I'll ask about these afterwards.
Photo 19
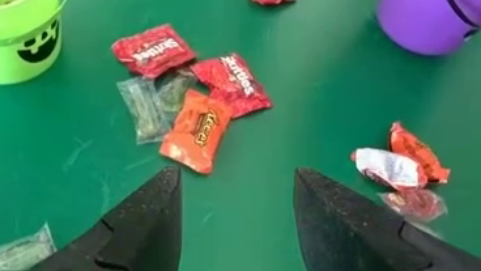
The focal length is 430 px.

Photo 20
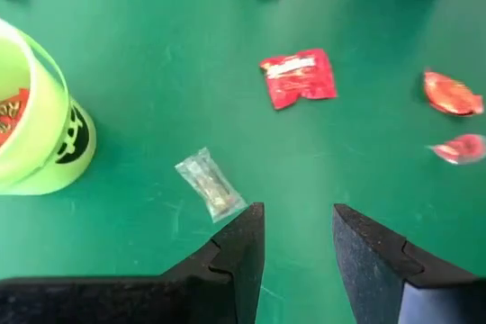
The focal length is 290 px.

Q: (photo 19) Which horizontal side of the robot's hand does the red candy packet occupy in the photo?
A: left
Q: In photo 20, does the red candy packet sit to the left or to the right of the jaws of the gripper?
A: right
